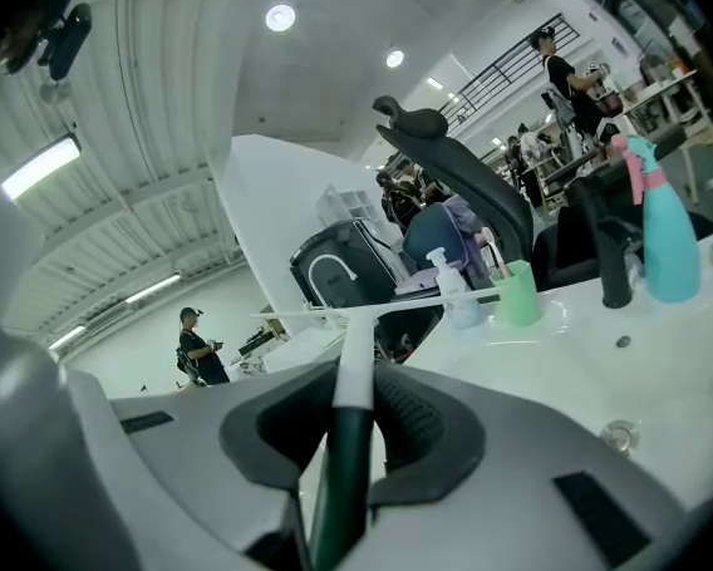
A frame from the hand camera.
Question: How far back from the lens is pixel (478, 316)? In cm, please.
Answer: Pixel (478, 316) sits about 31.9 cm away.

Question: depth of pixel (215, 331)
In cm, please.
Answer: Around 330.1 cm.

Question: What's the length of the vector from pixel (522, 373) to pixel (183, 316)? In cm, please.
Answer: Straight line: 246.0 cm.

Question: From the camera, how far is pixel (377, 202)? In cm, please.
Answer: Somewhere near 324.8 cm.

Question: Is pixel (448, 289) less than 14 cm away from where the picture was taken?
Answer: no

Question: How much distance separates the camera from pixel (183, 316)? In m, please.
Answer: It's roughly 1.582 m from the lens.

